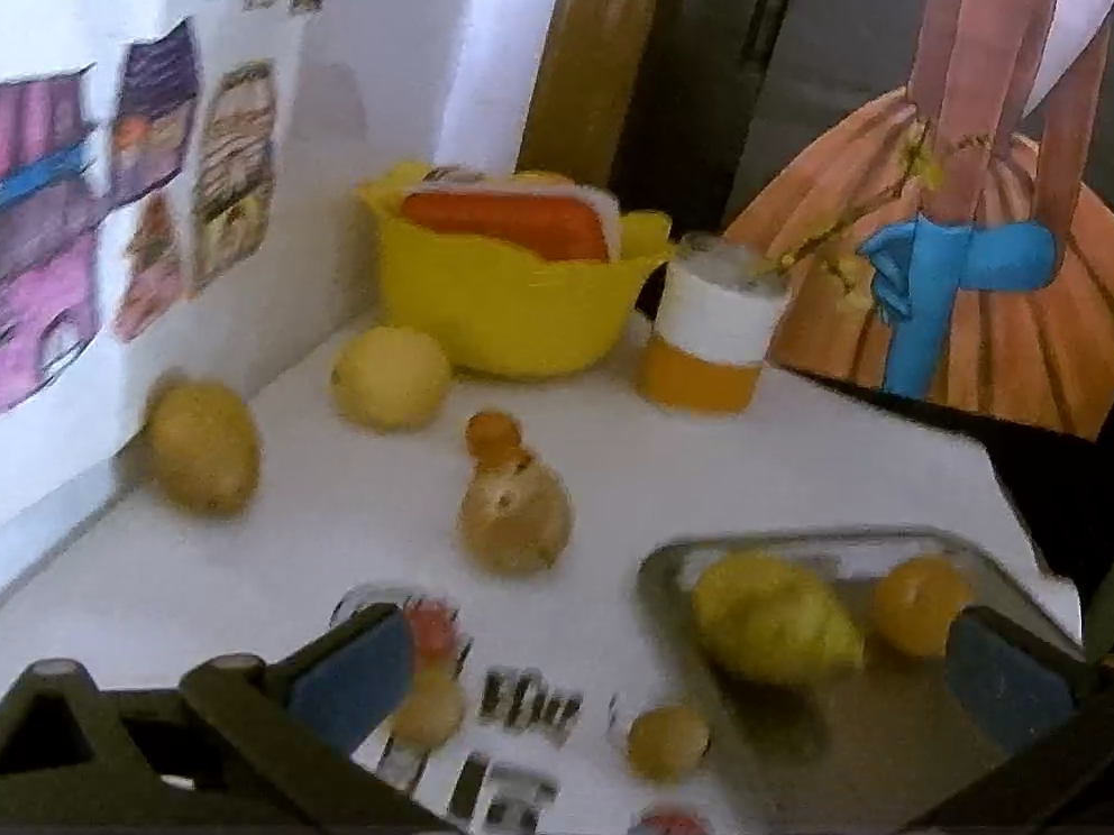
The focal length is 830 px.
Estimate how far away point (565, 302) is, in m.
0.478
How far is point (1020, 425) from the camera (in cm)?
103.0
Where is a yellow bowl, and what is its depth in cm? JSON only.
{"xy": [507, 313], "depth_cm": 47.2}
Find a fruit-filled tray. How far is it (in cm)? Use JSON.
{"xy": [856, 753], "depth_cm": 30.3}
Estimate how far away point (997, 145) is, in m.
0.864
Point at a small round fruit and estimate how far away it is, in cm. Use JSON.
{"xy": [669, 739], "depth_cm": 26.7}
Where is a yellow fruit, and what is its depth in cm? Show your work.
Pixel: (389, 378)
Edge pixels: (378, 429), (403, 328)
Size in the image = √((403 − 378)² + (429 − 328)²) = 104 px
Actual size ≈ 5.5 cm
Distance = focal length × actual size / size in the image = 830 × 5.5 / 104 = 43.9 cm
